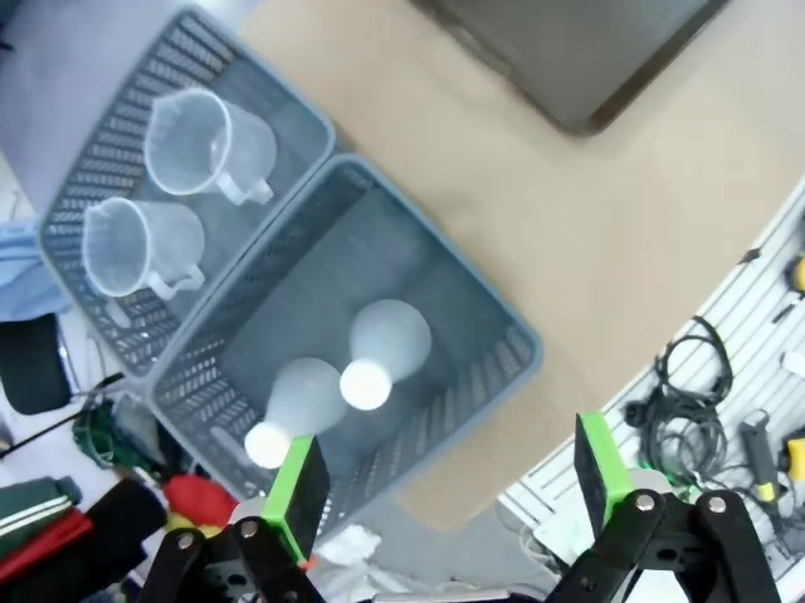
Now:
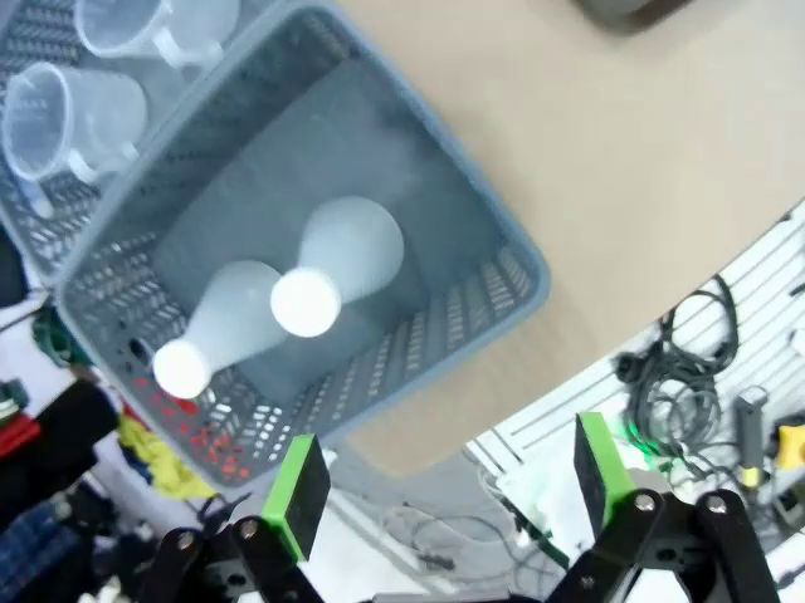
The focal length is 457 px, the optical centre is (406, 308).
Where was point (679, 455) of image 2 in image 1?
[694, 483]
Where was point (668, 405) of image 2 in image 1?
[677, 441]
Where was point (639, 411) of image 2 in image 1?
[651, 451]
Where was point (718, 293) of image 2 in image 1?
[706, 334]
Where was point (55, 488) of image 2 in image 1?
[110, 580]
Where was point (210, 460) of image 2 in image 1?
hidden
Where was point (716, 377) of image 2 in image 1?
[717, 409]
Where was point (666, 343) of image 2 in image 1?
[664, 387]
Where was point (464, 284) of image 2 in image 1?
[482, 360]
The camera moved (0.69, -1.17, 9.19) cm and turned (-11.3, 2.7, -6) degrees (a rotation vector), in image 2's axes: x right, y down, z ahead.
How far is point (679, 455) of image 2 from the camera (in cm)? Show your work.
Same point in image 1: (694, 483)
Lens distortion: too large to triangulate
Depth by eye: about 50.6 cm
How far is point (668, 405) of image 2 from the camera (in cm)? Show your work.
Same point in image 1: (677, 441)
Lens distortion: too large to triangulate
Depth by eye: about 53.0 cm
